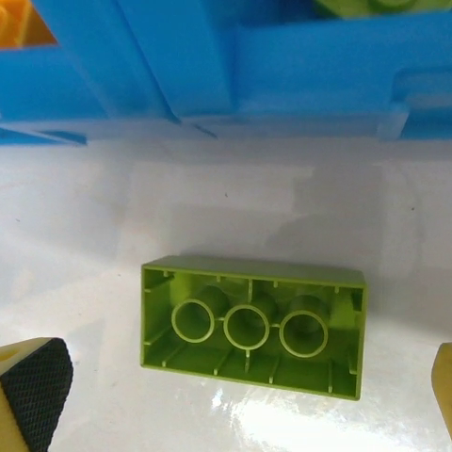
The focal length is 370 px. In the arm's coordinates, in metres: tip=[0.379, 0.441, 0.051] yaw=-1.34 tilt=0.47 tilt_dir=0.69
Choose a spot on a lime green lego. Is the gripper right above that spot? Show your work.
Lime green lego: at (268, 324)
Going straight down, the gripper lands at: (262, 336)
Gap right in the picture ≈ 0.002 m
Gap up in the picture ≈ 0.005 m
Picture right, in the arm's axes = (cos(yaw), sin(yaw)) = (cos(-1.34), sin(-1.34)) = (0.229, -0.973)
Picture up, in the arm's axes = (-sin(yaw), cos(yaw)) = (0.973, 0.229)
Move = gap right × picture right + gap up × picture up = 0.002 × (0.229, -0.973) + 0.005 × (0.973, 0.229) = (0.005, -0.001) m
Goal = tip + move = (0.379, 0.441) + (0.005, -0.001) = (0.384, 0.440) m
Length of the move = √(0.005² + (-0.001)²) = 0.005 m
Lined up (within 0.02 m)? 0.005 < 0.02, so yes
